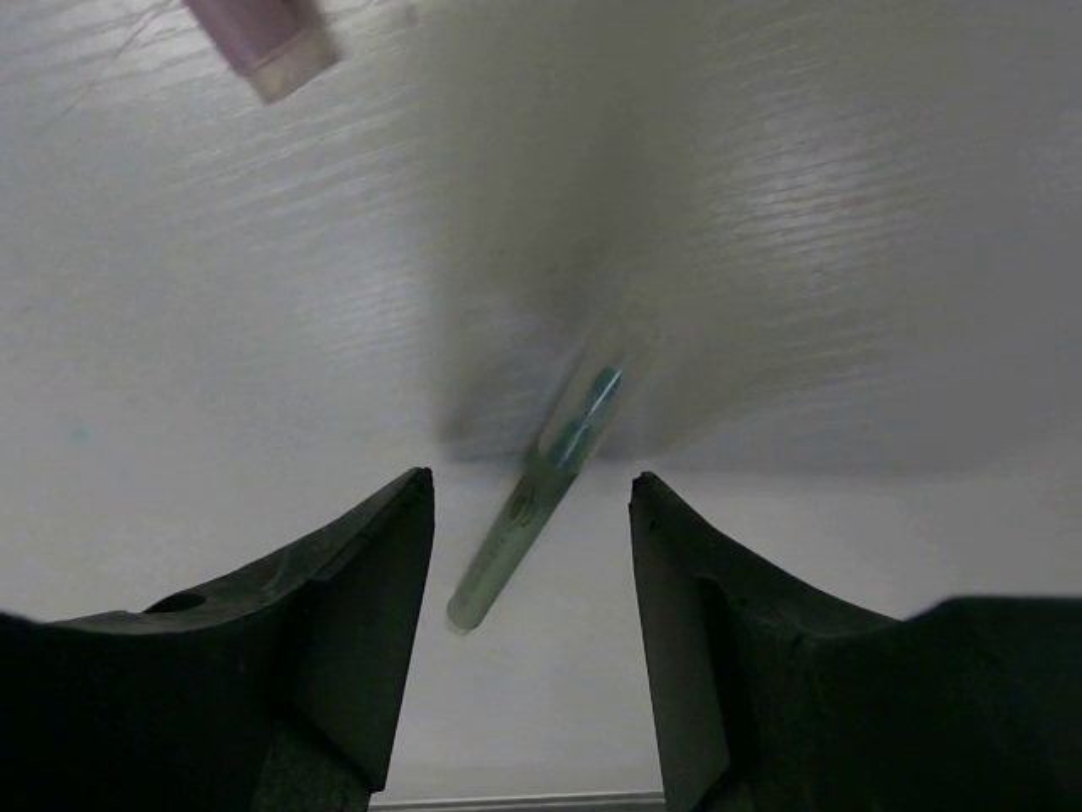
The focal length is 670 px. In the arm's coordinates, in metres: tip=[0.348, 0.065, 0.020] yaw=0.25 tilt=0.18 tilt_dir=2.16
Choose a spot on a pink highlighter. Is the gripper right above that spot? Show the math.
Pink highlighter: pixel (264, 41)
Where the gripper would land: (532, 470)
Error right in the image ≈ -0.037 m
Error up in the image ≈ 0.089 m
Image right, in the arm's axes = (cos(yaw), sin(yaw)) = (cos(0.25), sin(0.25)) = (0.969, 0.247)
Image up, in the arm's axes = (-sin(yaw), cos(yaw)) = (-0.247, 0.969)
Move = error right * image right + error up * image up = -0.037 * (0.969, 0.247) + 0.089 * (-0.247, 0.969) = (-0.058, 0.077) m
Target = tip + move = (0.348, 0.065) + (-0.058, 0.077) = (0.290, 0.142) m
Distance to move = sqrt((-0.058)^2 + 0.077^2) = 0.096 m
Lined up (within 0.02 m)? 0.096 >= 0.02, so no
